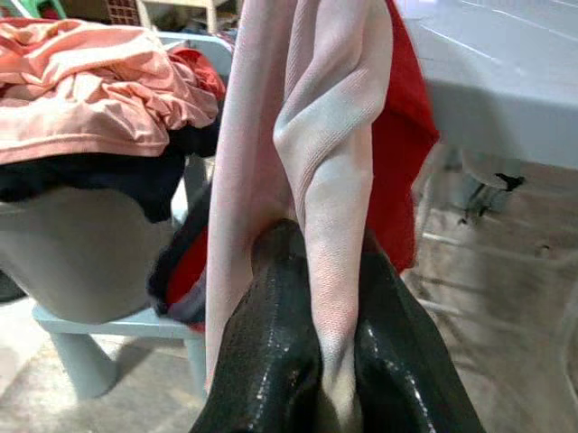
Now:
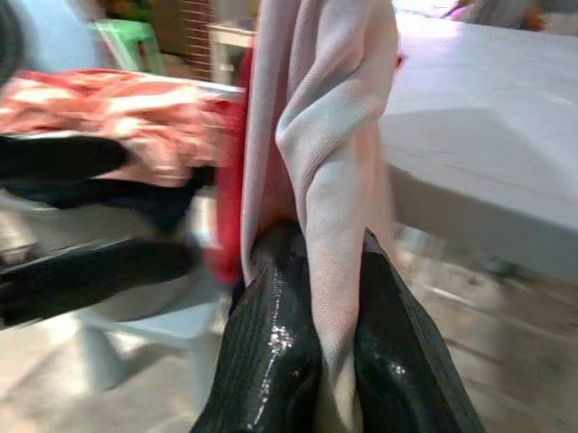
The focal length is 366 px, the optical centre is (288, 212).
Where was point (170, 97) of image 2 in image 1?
[128, 48]
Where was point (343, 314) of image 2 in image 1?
moved
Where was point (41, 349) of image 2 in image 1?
[7, 369]
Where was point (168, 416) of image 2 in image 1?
[172, 411]
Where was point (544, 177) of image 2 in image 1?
out of view
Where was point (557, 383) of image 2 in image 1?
[536, 300]
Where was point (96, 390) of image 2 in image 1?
[85, 399]
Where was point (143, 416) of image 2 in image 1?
[144, 414]
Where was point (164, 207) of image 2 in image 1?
[148, 180]
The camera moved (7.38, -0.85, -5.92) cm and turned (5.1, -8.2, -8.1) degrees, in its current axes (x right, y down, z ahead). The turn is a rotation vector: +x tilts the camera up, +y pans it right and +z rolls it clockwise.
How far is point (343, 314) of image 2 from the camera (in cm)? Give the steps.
In image 1: it moved, so can't triangulate
Depth: about 5.8 cm
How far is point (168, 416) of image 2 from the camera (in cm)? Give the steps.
In image 1: (172, 411)
Lens distortion: small
Corrected for the turn = (172, 411) rotated by (-5.1, 8.2, 8.1) degrees = (194, 431)
Disparity in x = 194 - 168 = 26 px
Pixels from centre = 194 - 288 = -94 px
Depth = (focal length * move right - pixels from centre * move ahead) / disparity = (366 * 7.38 - (-94) * (-5.92)) / 26 = (2701.08 - 556.48) / 26 = 2144.6 / 26 = 82.5 cm
